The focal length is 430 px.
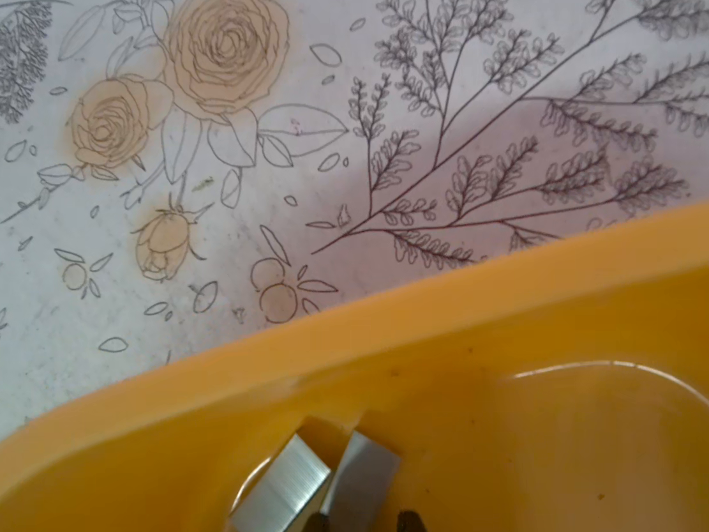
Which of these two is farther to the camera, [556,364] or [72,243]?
[72,243]

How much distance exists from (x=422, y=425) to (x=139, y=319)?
0.08 meters

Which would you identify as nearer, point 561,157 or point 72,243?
point 561,157

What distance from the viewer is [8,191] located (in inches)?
5.43

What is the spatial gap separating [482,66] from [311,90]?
0.05 meters

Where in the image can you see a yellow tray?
[420, 313]

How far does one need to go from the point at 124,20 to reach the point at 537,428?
15.9 centimetres

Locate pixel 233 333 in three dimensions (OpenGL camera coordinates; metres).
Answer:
(-0.033, -0.018, -0.117)

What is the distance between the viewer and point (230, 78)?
0.13m

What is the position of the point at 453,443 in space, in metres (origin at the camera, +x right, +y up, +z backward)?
(0.024, -0.040, -0.099)

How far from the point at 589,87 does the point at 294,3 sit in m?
0.08

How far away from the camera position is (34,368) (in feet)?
0.42

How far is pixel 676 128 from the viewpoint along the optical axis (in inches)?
4.05

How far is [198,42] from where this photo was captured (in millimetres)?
132

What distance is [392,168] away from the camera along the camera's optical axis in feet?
0.38

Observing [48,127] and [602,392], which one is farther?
[48,127]

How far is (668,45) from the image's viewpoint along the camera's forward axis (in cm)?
10.6

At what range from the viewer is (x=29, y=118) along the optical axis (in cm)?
14.0
